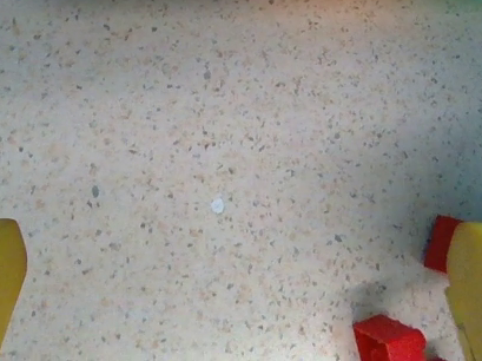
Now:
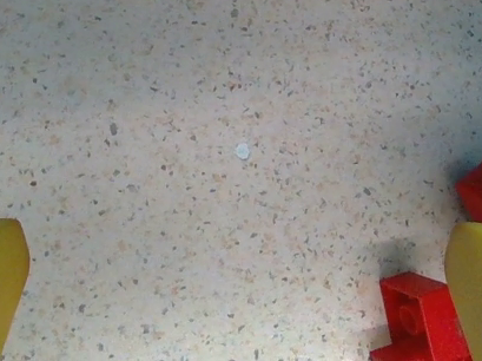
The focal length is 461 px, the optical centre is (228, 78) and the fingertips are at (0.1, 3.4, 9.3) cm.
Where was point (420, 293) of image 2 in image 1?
[387, 339]
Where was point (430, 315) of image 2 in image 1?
[397, 359]
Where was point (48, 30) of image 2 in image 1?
[33, 101]
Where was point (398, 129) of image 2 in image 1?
[367, 176]
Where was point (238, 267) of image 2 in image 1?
[216, 317]
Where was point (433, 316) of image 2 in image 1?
out of view
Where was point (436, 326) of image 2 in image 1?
out of view
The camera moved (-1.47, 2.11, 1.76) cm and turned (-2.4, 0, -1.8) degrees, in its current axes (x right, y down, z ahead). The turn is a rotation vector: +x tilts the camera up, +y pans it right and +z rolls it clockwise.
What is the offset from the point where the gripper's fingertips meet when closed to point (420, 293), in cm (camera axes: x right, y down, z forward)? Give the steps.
Same point in image 1: (387, 339)
Lens distortion: small
Without the rotation = (387, 339) rotated by (2.4, 0, 1.8) degrees = (376, 319)
Disparity in x = 376 - 420 = -44 px
Pixels from centre = 376 - 228 = 148 px
Depth = (focal length * move right - pixels from centre * move ahead) / disparity = (461 * (-1.47) - 148 * 1.76) / (-44) = (-677.67 - 260.48) / (-44) = -938.15 / (-44) = 21.3 cm
Right of the camera = (x - centre x) * depth / focal length = (420 - 228) * 21.3 / 461 = 8.9 cm
Down from the camera = (y - centre y) * depth / focal length = (293 - 78) * 21.3 / 461 = 9.9 cm
Offset = (right, down, depth) - fingertips = (8.9, 9.9, 21.3) - (0.1, 3.4, 9.3) = (8.8, 6.5, 12.0) cm
Is that point where the fingertips would close? no
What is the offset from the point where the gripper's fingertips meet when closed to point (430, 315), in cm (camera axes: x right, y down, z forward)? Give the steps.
Same point in image 1: (397, 359)
Lens distortion: small
Without the rotation = (397, 359) rotated by (2.4, 0, 1.8) degrees = (385, 338)
Disparity in x = 385 - 430 = -45 px
Pixels from centre = 385 - 228 = 157 px
Depth = (focal length * move right - pixels from centre * move ahead) / disparity = (461 * (-1.47) - 157 * 1.76) / (-45) = (-677.67 - 276.32) / (-45) = -953.99 / (-45) = 21.2 cm
Right of the camera ~ 9.4 cm
Down from the camera ~ 11.1 cm
Offset = (right, down, depth) - fingertips = (9.4, 11.1, 21.2) - (0.1, 3.4, 9.3) = (9.3, 7.7, 11.9) cm
Is that point where the fingertips would close? no
